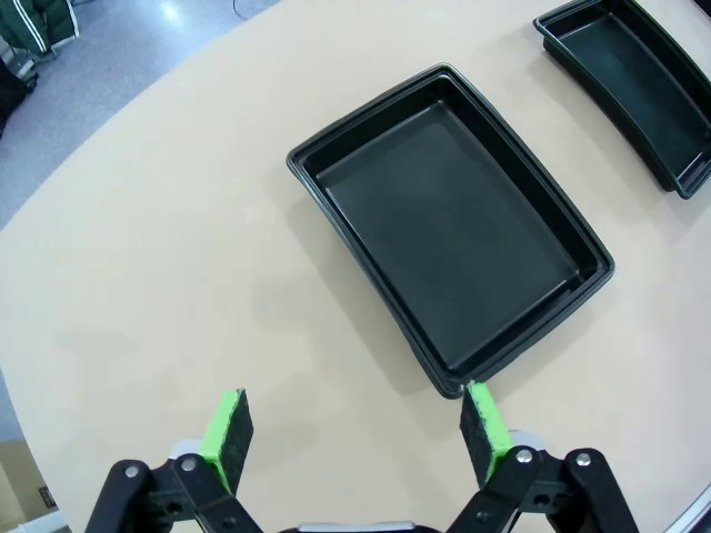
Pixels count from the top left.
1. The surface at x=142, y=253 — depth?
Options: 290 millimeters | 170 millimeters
290 millimeters
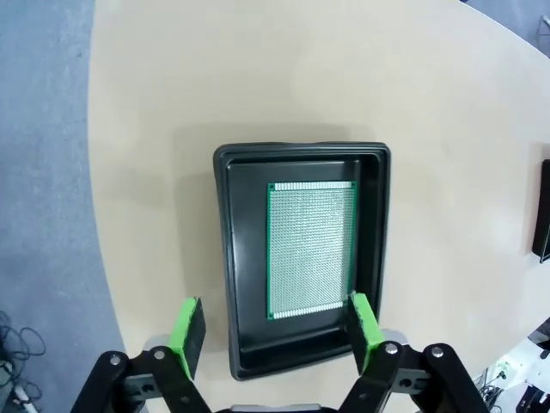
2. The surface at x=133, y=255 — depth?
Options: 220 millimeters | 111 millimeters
220 millimeters
